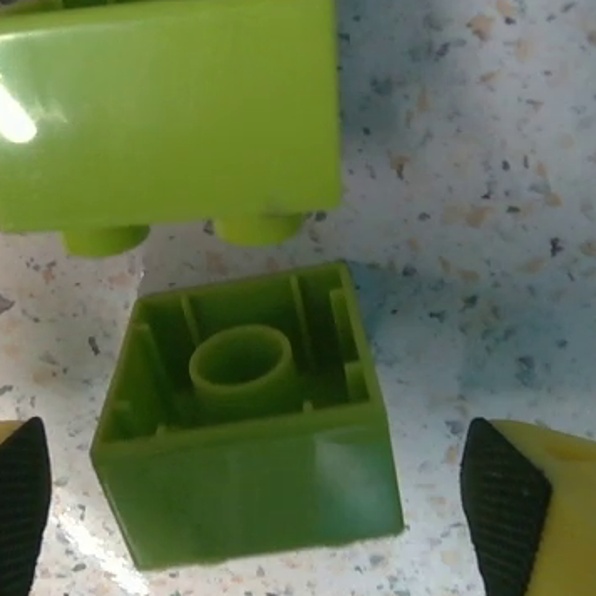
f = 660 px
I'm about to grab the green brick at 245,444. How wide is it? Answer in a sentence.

The green brick at 245,444 has a width of 3.1 cm.

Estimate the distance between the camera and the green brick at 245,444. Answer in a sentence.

The picture puts the green brick at 245,444 at a depth of 6.7 cm.

